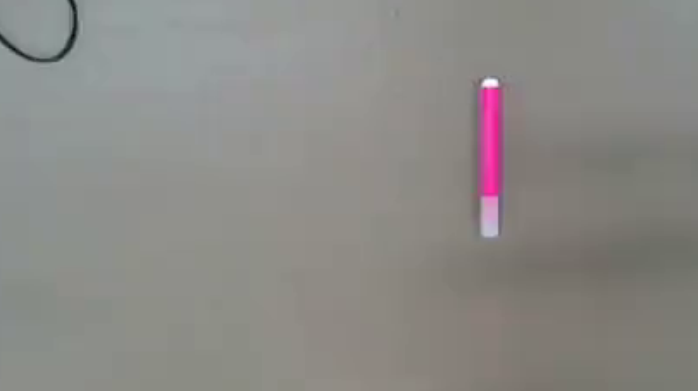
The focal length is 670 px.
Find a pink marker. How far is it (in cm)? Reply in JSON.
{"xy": [490, 88], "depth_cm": 55.1}
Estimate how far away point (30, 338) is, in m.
0.607
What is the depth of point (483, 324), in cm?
60.3
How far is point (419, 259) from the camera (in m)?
0.591
